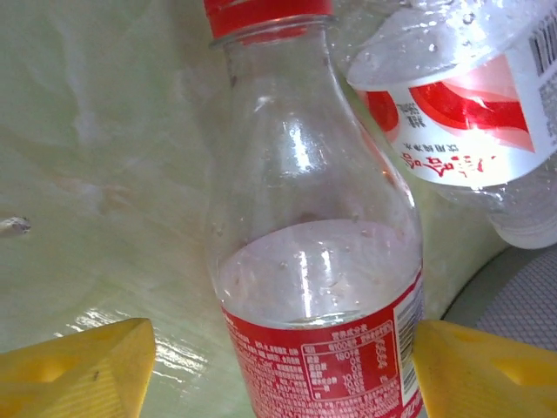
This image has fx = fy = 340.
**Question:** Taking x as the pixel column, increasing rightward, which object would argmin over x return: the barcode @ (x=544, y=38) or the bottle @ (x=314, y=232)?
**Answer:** The bottle.

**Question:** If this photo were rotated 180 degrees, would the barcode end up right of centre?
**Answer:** No.

